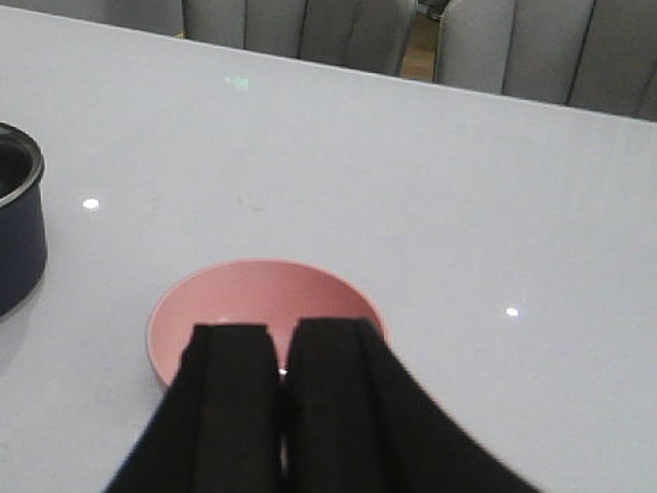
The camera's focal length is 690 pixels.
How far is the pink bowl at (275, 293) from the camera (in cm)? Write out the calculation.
Real span: about 13.1 cm
Edges: (148, 329), (370, 302)
Apparent span = sqrt((370 - 148)^2 + (329 - 302)^2) = 224 px
Distance = focal length * real span / apparent span = 690 * 13.1 / 224 = 40.4 cm
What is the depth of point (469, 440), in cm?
7.8
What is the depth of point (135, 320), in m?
0.478
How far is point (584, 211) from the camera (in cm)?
62.9
